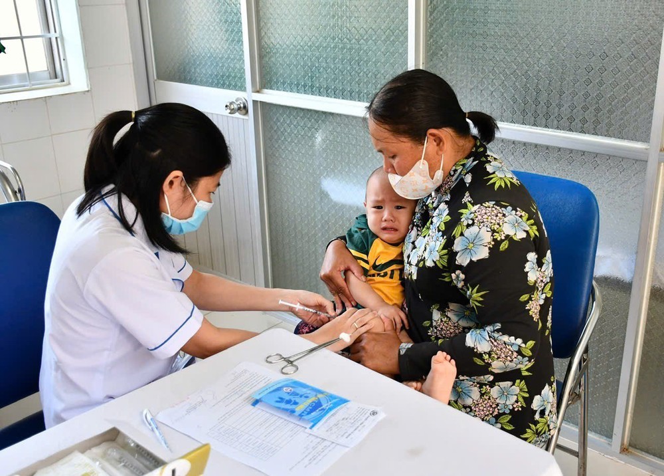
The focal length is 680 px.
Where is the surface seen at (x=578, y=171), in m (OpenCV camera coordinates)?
(0.72, -0.19, 1.99)

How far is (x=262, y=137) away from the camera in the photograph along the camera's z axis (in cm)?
294

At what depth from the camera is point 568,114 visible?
6.41 feet

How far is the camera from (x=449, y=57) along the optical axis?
217 cm

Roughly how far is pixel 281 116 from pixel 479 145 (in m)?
1.45

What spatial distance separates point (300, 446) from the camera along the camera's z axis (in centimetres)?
108

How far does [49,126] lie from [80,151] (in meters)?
0.19

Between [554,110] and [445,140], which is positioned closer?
[445,140]

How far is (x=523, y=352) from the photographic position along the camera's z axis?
136 cm

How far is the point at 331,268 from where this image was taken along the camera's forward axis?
176 cm

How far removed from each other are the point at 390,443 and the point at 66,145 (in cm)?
255

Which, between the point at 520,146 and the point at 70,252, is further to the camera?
the point at 520,146

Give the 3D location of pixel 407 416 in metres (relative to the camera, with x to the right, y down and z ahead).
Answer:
(0.13, 0.30, 1.15)

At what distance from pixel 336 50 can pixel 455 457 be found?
180 cm

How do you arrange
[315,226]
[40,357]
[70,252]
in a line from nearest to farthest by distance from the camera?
1. [70,252]
2. [40,357]
3. [315,226]

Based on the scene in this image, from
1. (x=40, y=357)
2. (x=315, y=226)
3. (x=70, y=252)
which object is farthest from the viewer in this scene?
(x=315, y=226)

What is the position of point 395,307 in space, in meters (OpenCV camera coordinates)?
(0.15, 0.17, 1.65)

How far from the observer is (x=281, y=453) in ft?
3.49

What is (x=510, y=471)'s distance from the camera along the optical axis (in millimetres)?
1021

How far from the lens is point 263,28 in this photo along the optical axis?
276cm

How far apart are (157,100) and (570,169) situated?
214cm

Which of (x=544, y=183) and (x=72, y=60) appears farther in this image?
(x=72, y=60)

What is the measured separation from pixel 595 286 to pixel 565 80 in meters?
0.62
